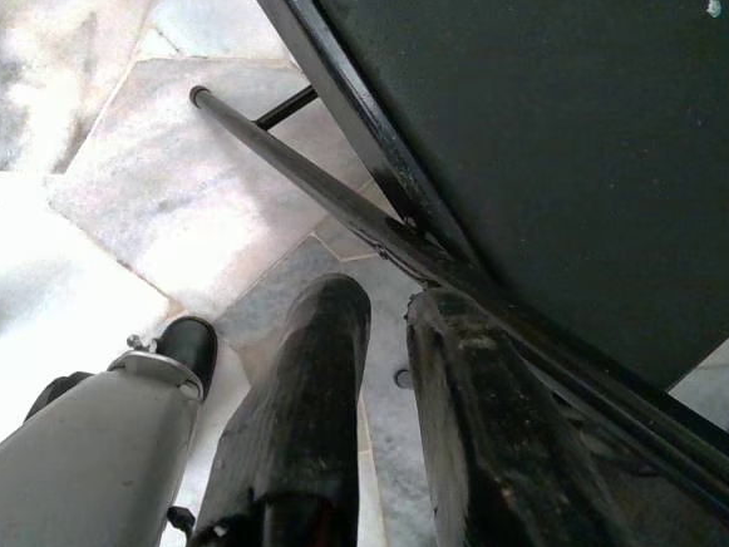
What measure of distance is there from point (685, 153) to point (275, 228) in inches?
18.25

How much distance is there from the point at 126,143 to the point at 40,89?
10.8 cm

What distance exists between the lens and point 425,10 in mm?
245

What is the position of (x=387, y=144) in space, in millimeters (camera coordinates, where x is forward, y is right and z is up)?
(250, 11, 63)

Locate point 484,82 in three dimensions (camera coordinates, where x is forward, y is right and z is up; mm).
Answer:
(256, 60, 97)

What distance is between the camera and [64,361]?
1.996 ft

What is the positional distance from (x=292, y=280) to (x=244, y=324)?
0.278 ft

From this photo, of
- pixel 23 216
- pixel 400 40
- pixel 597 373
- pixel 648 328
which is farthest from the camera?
pixel 23 216

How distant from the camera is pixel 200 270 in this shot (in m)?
0.633

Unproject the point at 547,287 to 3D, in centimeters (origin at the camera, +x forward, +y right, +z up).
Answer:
(27.3, 9.8, -0.8)

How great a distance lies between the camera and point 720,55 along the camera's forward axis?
11.37 inches

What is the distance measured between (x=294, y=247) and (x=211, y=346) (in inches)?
6.42

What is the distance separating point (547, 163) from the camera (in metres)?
0.268

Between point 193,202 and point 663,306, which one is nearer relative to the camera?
point 663,306

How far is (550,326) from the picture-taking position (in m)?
0.209

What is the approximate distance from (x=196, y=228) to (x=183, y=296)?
87 millimetres

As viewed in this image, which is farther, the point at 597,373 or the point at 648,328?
the point at 648,328

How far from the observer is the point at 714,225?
0.975 ft

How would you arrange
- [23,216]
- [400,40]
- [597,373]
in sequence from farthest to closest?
[23,216] > [400,40] > [597,373]

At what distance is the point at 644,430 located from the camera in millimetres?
167

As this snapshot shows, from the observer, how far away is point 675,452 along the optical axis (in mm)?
160

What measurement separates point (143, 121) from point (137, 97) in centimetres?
2.9

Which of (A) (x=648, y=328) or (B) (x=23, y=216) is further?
(B) (x=23, y=216)
